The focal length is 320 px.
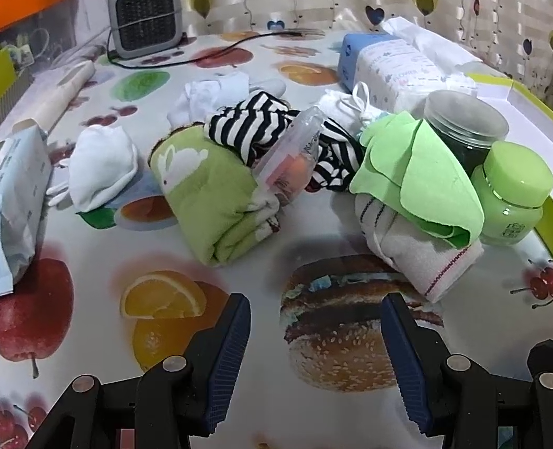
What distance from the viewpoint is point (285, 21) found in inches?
22.88

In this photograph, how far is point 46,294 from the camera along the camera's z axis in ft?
0.581

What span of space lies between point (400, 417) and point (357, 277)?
3.34 inches

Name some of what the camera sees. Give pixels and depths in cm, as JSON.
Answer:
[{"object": "small heater", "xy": [147, 14], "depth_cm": 39.9}, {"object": "green cloth", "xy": [425, 175], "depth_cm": 15.0}, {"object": "green jar", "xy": [515, 191], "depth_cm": 15.5}, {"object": "white sock", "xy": [103, 165], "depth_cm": 21.1}, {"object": "folded green rabbit towel", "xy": [209, 197], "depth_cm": 18.5}, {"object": "dark lidded jar", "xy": [463, 129], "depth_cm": 18.6}]

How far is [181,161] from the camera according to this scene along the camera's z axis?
0.209m

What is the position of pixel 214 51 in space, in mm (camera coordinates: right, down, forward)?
(-101, -260, 434)

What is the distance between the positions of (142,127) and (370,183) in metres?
0.237

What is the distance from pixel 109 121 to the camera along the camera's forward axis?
31.1cm

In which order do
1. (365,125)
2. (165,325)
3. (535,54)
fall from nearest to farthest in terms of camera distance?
(165,325), (365,125), (535,54)

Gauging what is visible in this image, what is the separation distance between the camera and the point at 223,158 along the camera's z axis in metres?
0.197

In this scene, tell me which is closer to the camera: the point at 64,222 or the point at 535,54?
the point at 64,222

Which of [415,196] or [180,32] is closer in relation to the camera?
[415,196]

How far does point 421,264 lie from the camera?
5.88 inches

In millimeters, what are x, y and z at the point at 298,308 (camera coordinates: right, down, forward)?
(11, 46, 172)

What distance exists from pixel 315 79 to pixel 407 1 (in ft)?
1.550

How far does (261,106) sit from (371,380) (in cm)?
19.1

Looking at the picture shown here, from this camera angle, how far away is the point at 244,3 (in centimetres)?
54.2

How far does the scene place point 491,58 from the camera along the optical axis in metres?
0.665
